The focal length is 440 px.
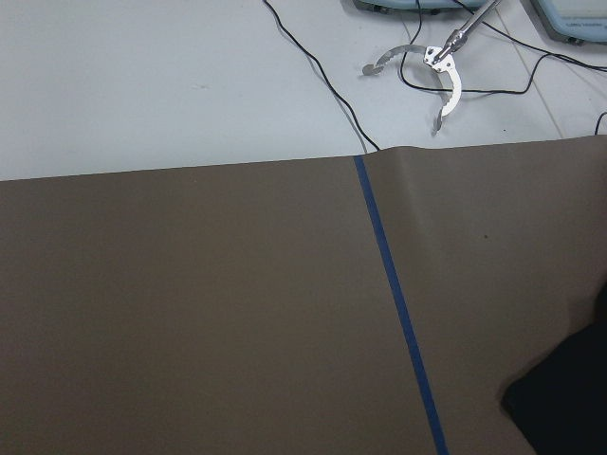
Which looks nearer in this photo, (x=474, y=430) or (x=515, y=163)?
(x=474, y=430)

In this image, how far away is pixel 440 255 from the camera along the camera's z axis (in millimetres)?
461

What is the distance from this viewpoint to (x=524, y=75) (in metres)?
0.759

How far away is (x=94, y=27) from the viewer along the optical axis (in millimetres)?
664

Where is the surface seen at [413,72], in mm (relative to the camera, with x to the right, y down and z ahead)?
(177, -257, 718)

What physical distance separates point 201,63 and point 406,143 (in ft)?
1.082

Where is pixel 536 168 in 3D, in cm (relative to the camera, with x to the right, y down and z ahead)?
(28.1, -7.5, 53.4)

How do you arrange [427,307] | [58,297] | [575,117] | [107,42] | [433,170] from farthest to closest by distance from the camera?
[575,117]
[107,42]
[433,170]
[427,307]
[58,297]

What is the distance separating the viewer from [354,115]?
66.0 cm

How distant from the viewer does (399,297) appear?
1.420ft

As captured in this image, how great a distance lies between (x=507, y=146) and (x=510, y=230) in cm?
11.6

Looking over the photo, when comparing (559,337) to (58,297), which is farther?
(559,337)

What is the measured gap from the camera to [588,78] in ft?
2.575

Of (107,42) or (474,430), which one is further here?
(107,42)

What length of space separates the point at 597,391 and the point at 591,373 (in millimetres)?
16

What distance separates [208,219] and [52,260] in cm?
14.3

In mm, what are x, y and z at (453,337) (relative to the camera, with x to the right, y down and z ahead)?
(144, 104, 425)

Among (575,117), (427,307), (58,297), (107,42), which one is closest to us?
(58,297)

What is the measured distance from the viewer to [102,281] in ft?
1.304

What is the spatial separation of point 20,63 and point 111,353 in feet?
1.567

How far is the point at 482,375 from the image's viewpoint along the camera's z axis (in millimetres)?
415

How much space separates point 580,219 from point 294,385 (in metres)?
0.386

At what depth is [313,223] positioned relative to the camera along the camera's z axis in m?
0.452
